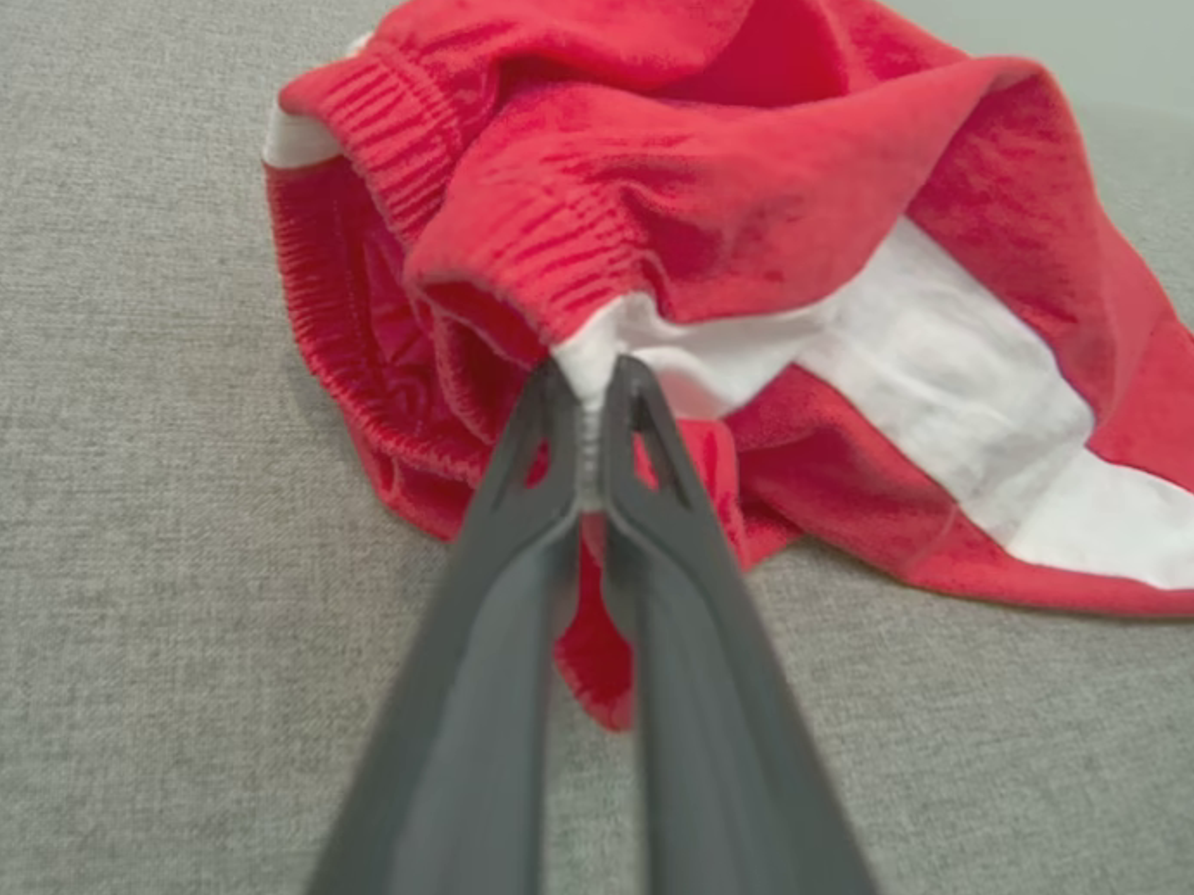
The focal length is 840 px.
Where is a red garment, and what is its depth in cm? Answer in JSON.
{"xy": [645, 154], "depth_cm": 11.1}
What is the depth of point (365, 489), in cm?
17.1
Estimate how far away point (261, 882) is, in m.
0.12
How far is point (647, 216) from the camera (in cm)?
11.1
